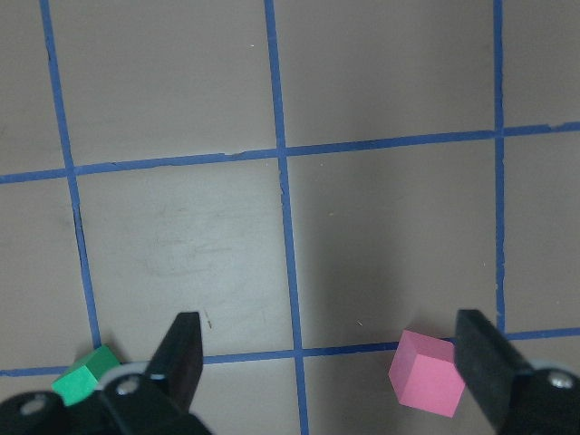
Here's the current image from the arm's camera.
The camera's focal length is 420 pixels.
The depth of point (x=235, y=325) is 49.9 cm.
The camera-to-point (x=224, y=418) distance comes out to 51.7 cm.
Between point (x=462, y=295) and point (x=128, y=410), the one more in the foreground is point (x=128, y=410).
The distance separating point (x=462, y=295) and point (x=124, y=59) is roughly 45.9 cm.
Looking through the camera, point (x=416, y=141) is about 46.5 cm away.
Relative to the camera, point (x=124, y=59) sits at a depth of 45.4 cm.
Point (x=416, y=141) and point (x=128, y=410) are 42.8 cm apart.
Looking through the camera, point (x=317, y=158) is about 46.8 cm away.
